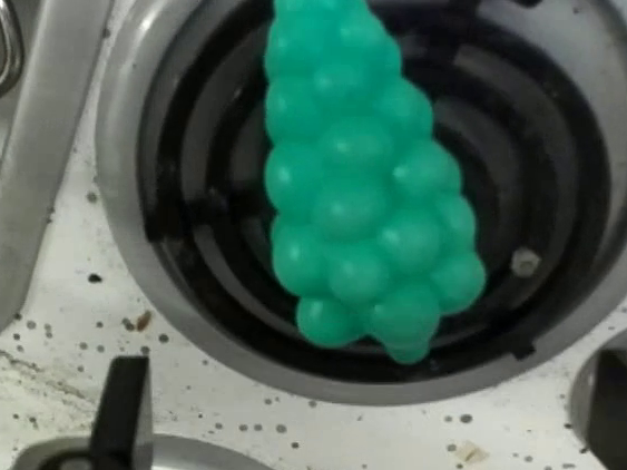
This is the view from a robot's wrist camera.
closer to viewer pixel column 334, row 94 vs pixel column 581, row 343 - pixel column 334, row 94
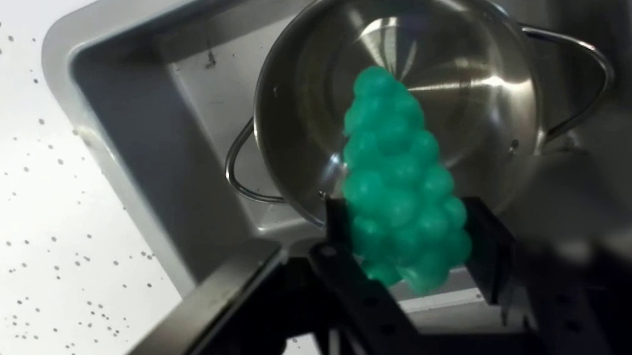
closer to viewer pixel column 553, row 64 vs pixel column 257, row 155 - pixel column 553, row 64
